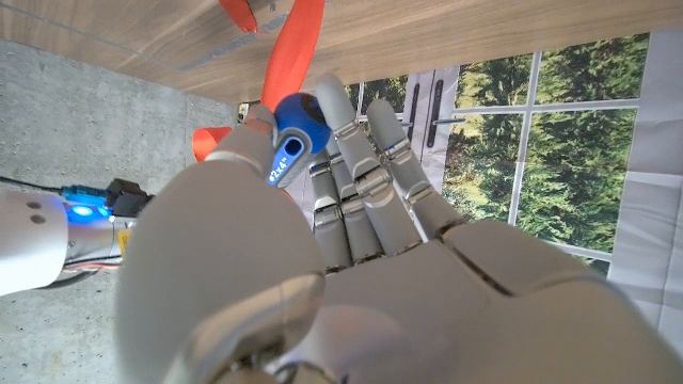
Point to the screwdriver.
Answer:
(294, 131)

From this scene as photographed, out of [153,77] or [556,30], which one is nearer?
[556,30]

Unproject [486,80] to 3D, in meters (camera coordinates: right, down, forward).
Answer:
(0.269, -0.193, 0.426)

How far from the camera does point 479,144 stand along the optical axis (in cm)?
43.0

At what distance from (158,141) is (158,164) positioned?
6.9 centimetres

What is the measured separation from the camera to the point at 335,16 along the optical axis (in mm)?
344

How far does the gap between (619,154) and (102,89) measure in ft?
3.63

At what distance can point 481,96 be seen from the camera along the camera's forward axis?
43.0 centimetres

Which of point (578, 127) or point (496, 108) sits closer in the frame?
point (578, 127)

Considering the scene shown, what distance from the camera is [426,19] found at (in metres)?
0.33

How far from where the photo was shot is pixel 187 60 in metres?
0.54

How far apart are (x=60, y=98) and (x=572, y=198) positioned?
3.606 feet

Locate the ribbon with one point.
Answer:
(290,51)

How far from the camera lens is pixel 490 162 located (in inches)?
16.51

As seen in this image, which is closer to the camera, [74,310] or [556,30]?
[556,30]

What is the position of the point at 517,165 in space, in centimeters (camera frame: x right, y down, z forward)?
(30.2, -4.9, 39.7)

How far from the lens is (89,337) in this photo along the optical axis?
27.21 inches

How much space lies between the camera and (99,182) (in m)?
0.67

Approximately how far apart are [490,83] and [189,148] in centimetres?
89.7
